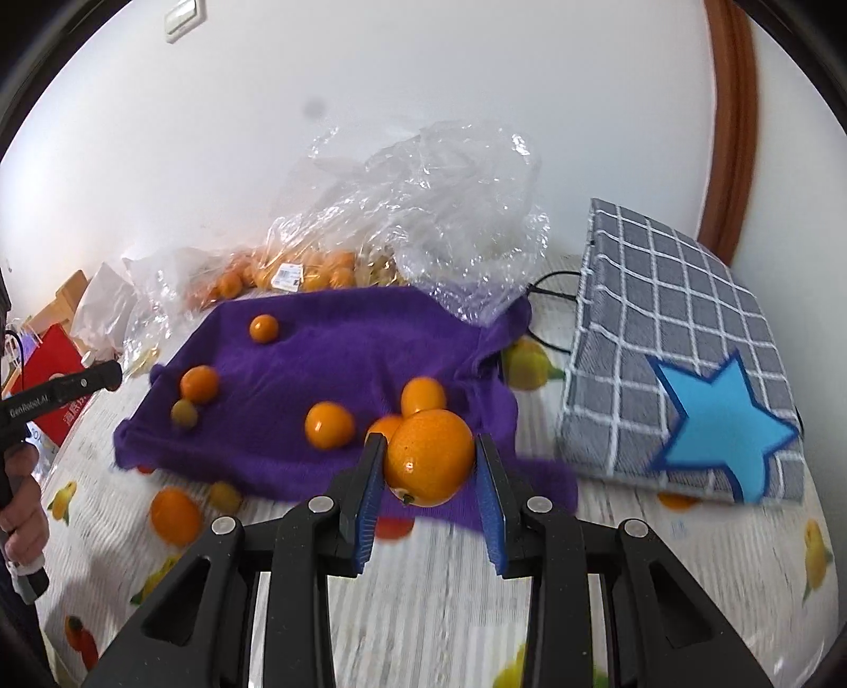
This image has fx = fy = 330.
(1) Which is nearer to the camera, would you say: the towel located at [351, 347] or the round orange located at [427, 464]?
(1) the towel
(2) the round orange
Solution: (2) the round orange
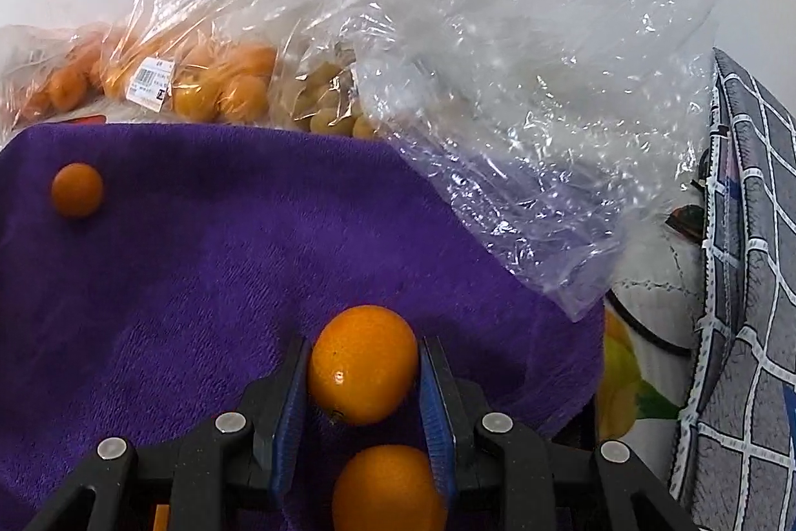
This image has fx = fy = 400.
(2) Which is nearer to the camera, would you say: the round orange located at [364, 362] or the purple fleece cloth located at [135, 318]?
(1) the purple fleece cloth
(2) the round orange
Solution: (2) the round orange
